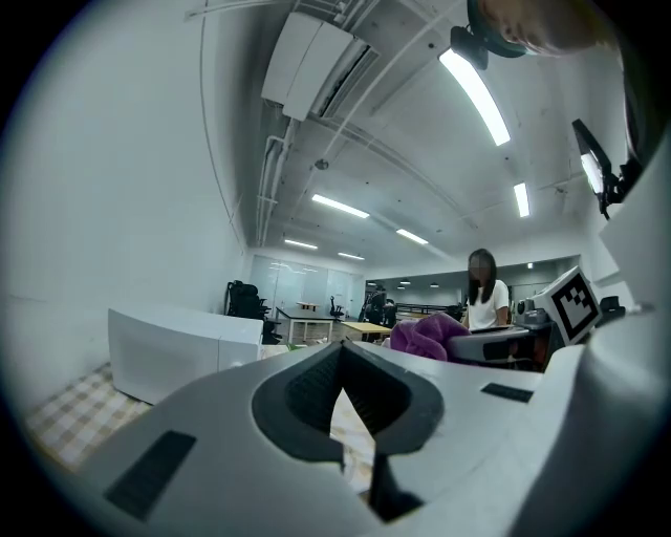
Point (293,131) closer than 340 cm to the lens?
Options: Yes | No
Yes
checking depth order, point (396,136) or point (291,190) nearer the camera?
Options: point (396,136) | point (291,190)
point (396,136)
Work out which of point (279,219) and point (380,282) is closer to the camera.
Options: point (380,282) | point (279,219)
point (279,219)
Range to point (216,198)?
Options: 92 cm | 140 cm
140 cm
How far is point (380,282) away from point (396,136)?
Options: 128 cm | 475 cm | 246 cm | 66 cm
475 cm
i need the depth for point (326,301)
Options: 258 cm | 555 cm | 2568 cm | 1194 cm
555 cm
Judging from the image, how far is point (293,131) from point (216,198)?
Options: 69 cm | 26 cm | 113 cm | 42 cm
113 cm
